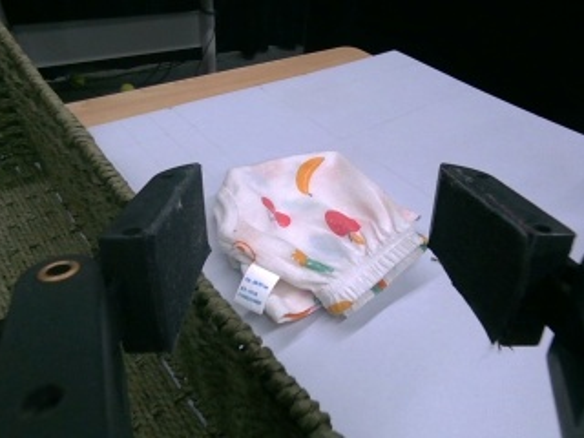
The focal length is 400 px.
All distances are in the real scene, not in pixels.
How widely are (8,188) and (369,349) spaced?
0.961ft

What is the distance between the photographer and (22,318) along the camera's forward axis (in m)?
0.06

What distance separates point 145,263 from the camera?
0.07 metres

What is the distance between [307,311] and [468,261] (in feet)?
0.54

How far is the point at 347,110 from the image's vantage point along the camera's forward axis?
480 millimetres

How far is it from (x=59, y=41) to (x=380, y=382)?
1.71m

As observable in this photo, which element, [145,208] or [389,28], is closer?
[145,208]

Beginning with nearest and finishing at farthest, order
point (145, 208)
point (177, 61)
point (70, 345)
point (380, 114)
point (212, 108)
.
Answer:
point (70, 345)
point (145, 208)
point (212, 108)
point (380, 114)
point (177, 61)

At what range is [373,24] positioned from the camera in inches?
45.96

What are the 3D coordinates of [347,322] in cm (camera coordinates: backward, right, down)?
(-25.6, 3.6, 6.7)

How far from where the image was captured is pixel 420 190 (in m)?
0.37

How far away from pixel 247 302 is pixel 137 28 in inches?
66.54

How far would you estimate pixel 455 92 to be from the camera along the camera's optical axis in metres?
0.56

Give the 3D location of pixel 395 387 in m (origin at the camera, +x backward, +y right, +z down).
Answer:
(-0.226, 0.059, 0.097)

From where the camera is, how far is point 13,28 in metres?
1.38

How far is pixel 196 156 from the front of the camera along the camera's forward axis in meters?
0.38

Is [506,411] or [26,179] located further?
[26,179]

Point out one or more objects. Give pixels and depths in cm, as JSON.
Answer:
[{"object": "cloth", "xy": [314, 234], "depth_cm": 29.2}]
